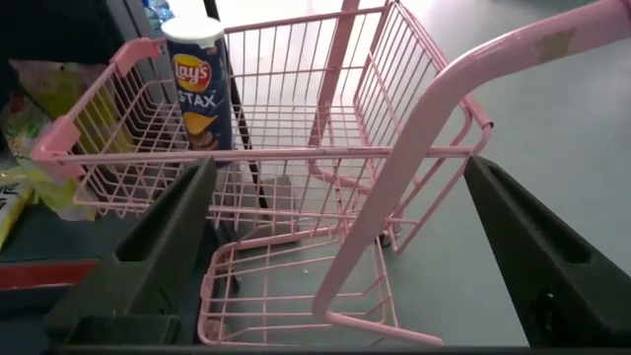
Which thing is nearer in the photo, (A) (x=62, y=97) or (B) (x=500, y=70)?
(B) (x=500, y=70)

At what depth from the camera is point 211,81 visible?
0.370 m

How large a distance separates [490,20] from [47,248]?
2558 mm

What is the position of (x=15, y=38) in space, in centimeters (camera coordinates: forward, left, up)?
(48.6, 44.7, 20.6)

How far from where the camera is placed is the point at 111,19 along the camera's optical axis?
1.601 feet

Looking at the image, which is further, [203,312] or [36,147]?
[203,312]

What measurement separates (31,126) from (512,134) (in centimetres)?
158.0

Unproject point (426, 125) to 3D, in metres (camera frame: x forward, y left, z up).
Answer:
(0.240, -0.083, 0.038)

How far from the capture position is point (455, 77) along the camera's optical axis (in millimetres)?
211

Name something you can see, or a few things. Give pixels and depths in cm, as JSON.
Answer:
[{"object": "chip can", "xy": [202, 89], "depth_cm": 37.3}]

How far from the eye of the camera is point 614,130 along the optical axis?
139.5 cm

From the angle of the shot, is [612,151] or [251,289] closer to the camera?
[251,289]

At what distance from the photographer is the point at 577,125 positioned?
4.667 feet

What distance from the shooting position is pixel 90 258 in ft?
1.636

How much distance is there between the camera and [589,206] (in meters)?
1.158

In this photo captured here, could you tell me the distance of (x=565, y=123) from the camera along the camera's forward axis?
1434 mm

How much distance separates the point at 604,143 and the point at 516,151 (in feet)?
1.240

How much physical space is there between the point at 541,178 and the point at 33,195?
1525mm
